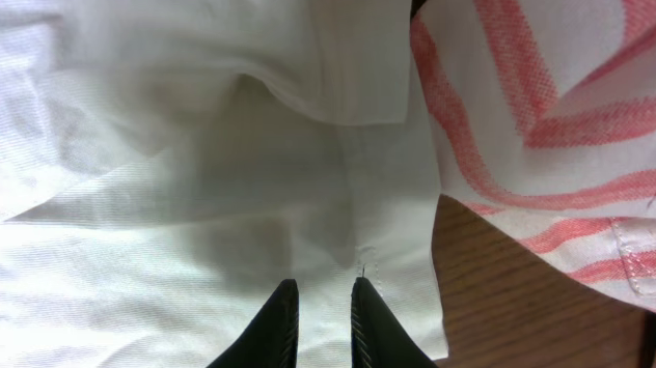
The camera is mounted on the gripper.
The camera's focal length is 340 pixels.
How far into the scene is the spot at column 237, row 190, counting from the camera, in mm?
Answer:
Maybe 100 mm.
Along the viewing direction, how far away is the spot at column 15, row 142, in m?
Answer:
Somewhere near 0.086 m.
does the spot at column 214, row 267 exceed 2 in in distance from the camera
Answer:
Yes.
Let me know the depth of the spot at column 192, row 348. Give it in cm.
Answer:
Maybe 11.2 cm.
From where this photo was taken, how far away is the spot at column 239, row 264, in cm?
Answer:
The camera is 10.5 cm from the spot at column 239, row 264.
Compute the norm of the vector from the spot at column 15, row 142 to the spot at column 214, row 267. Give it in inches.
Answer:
~2.4 in
